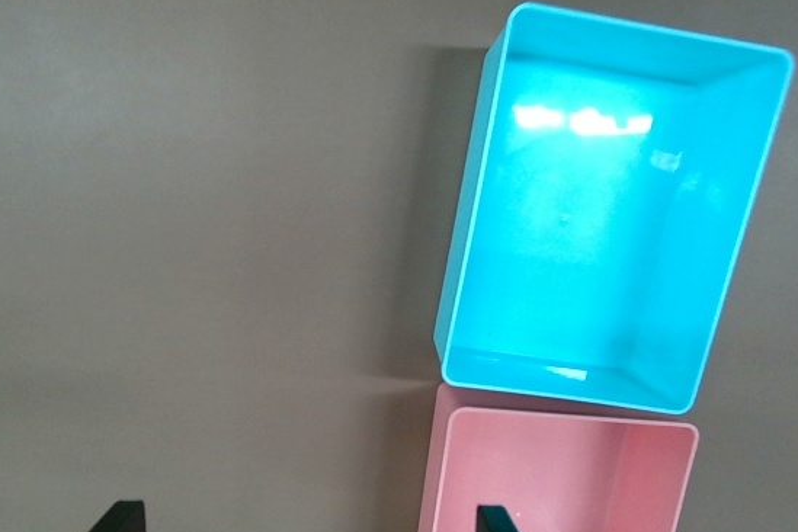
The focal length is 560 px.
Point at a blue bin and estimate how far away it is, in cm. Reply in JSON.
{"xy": [618, 148], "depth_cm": 52.7}
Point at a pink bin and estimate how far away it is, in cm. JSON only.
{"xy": [589, 487], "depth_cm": 61.0}
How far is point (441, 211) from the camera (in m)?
0.528
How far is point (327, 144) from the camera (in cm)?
50.1
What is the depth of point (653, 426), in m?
0.554
